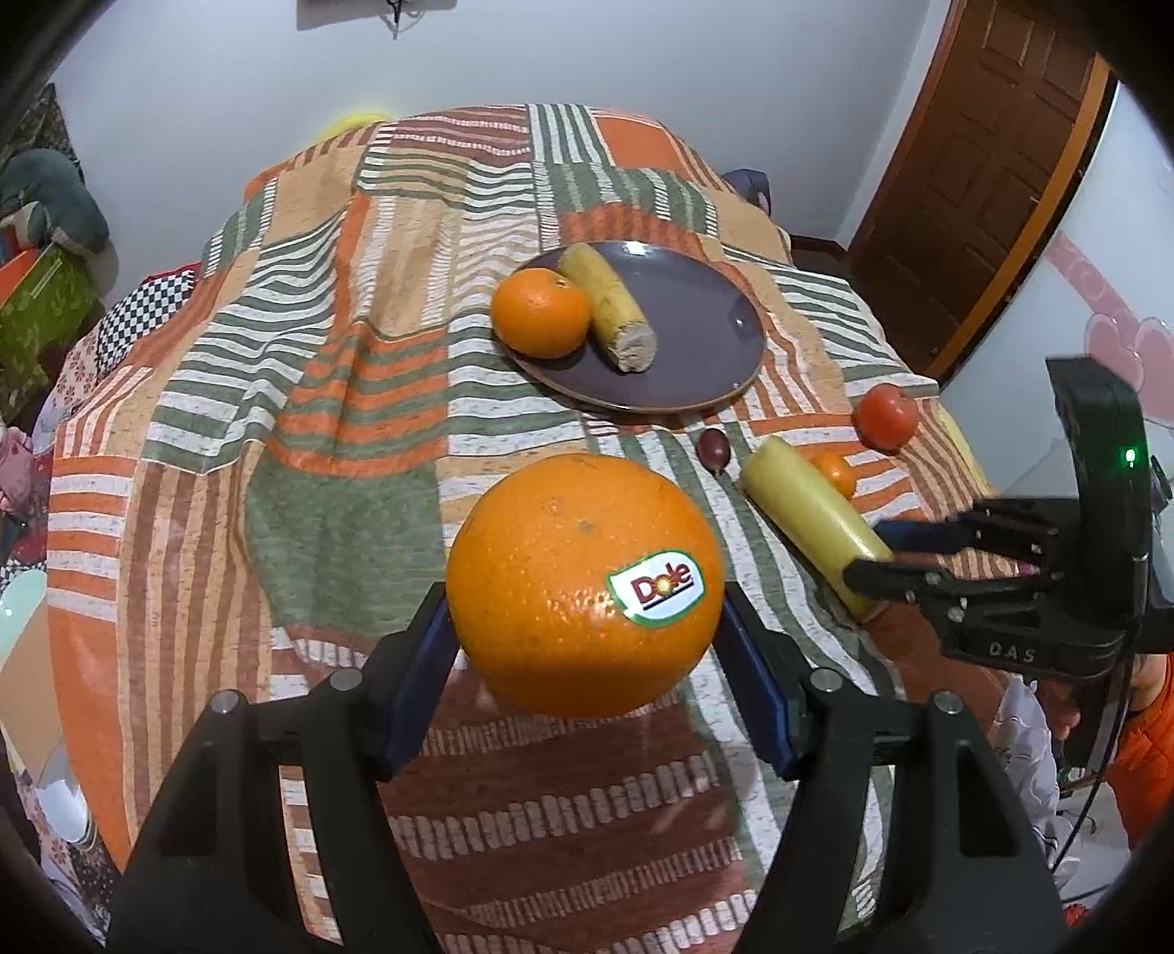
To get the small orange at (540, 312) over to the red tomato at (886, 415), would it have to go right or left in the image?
Right

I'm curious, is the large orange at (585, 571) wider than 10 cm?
Nope

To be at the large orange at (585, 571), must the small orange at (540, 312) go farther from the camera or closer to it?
Closer

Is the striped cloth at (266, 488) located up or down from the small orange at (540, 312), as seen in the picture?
Down

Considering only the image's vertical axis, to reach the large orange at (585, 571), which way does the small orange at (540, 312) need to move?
Down

